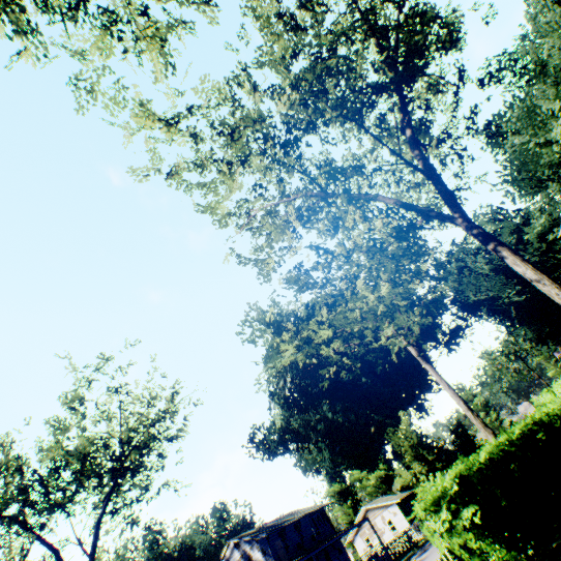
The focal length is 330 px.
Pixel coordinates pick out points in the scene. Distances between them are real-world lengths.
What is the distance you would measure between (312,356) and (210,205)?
30.1 metres

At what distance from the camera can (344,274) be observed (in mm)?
18106

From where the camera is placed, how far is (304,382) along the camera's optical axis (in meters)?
38.0

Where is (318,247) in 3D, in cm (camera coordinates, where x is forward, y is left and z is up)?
(1452, -170, 145)

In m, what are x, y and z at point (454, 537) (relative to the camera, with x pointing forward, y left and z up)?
(6.53, -3.47, -5.08)

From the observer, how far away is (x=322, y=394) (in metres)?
39.1

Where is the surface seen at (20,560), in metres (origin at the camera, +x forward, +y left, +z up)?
(30.16, 22.67, -24.45)

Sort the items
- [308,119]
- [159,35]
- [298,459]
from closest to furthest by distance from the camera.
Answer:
[159,35] → [308,119] → [298,459]

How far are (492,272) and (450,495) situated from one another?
50.2 m

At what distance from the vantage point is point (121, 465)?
3434 centimetres

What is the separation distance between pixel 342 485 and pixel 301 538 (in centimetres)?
2843

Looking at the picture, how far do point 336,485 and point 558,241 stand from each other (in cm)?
5352

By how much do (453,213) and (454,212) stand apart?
63 millimetres

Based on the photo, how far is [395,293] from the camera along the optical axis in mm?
23390

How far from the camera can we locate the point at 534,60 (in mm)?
30337

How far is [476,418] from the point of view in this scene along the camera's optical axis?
22.8 m

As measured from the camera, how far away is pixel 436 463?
1359cm

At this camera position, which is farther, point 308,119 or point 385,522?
point 385,522

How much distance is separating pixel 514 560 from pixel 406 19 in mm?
19115

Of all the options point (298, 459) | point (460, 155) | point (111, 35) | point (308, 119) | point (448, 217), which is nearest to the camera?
point (111, 35)

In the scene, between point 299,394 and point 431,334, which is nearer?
point 299,394

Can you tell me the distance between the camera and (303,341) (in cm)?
3633

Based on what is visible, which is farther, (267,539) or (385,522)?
(385,522)
